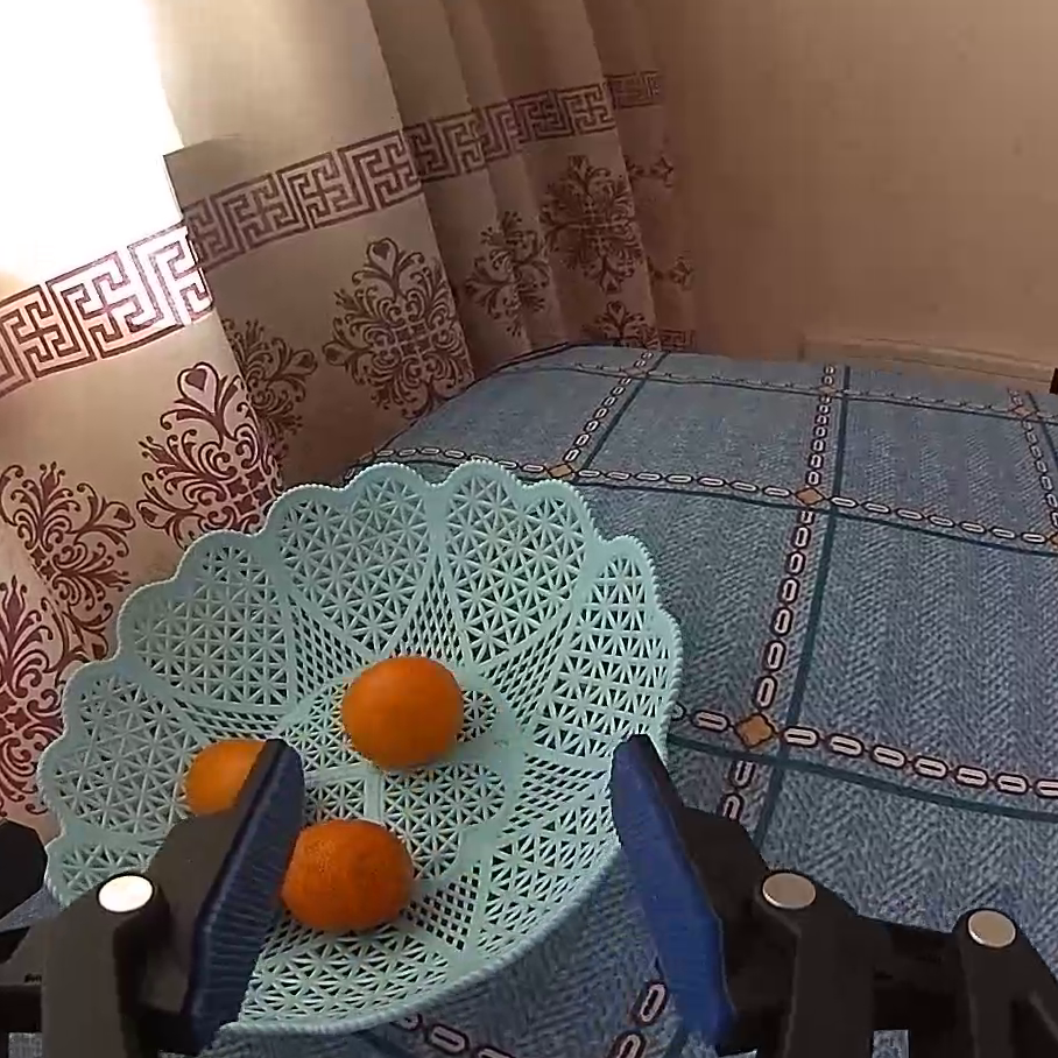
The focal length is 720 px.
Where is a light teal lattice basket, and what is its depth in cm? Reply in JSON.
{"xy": [493, 576], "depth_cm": 27.8}
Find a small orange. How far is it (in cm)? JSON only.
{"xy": [402, 707], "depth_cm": 22.9}
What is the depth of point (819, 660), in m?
0.233
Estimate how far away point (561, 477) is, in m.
0.359
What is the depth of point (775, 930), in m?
0.070
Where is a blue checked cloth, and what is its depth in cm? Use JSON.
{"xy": [1043, 661], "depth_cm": 19.9}
